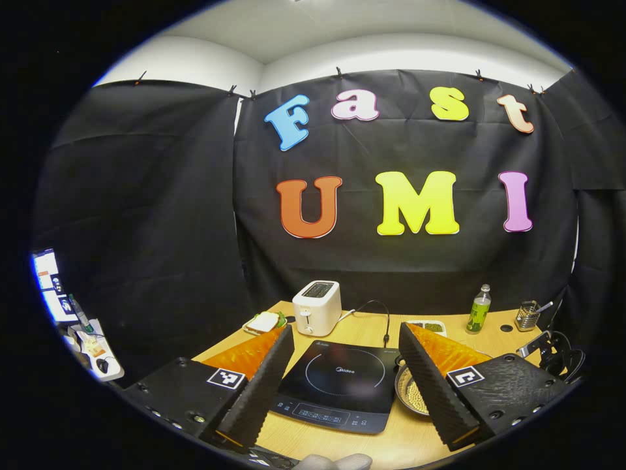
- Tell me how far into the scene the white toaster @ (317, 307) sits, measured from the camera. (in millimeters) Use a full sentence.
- The range from the camera to the white toaster @ (317, 307) is 607 millimeters.
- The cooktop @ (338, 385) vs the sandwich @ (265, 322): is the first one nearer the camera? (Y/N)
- Y
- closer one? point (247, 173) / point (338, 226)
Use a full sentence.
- Of point (247, 173) and point (338, 226), the one in front from the camera's view is point (338, 226).
